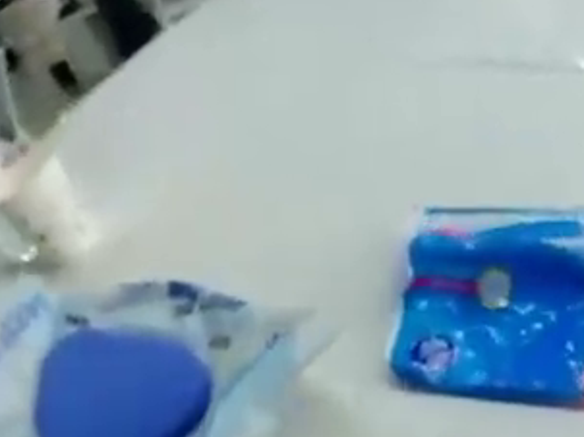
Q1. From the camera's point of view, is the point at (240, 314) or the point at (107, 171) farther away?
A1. The point at (107, 171).

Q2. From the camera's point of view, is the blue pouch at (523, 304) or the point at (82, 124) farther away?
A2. The point at (82, 124).

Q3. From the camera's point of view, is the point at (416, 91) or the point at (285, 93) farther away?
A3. The point at (285, 93).

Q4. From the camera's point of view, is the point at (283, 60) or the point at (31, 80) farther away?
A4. The point at (31, 80).

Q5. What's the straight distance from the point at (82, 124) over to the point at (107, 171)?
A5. Approx. 21.3 centimetres.

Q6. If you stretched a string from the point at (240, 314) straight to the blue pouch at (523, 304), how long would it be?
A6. Approx. 13.1 centimetres.

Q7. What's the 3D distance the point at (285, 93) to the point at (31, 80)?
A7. Approx. 435.4 centimetres.

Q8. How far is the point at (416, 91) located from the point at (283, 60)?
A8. Approx. 19.2 centimetres.

